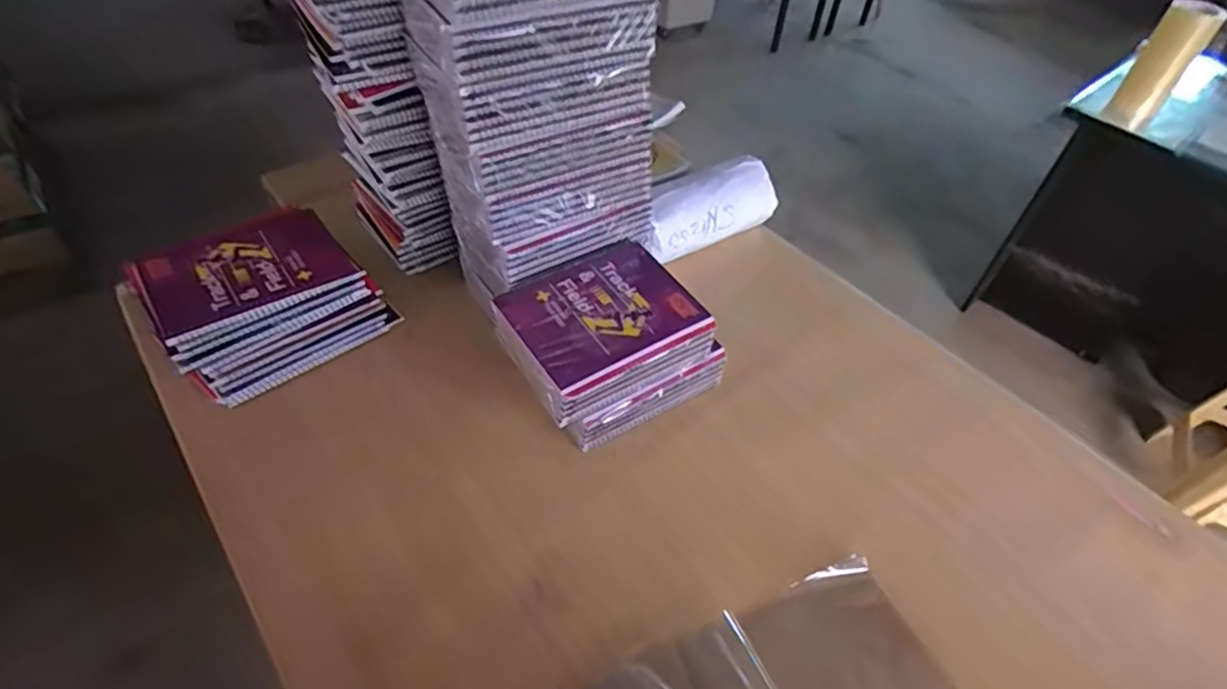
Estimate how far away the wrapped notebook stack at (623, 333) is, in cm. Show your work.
Edge pixels: (529, 382), (694, 296)
Actual span ~ 21.9 cm
Span in pixels = sqrt((694 - 529)**2 + (382 - 296)**2) = 186 px
Focal length ~ 650 px
Distance = focal length * actual span / span in pixels = 650 * 21.9 / 186 = 76.5 cm
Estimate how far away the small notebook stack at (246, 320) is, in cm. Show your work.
Edge pixels: (160, 345), (347, 252)
Actual span ~ 24.7 cm
Span in pixels = sqrt((347 - 160)**2 + (345 - 252)**2) = 209 px
Distance = focal length * actual span / span in pixels = 650 * 24.7 / 209 = 76.8 cm
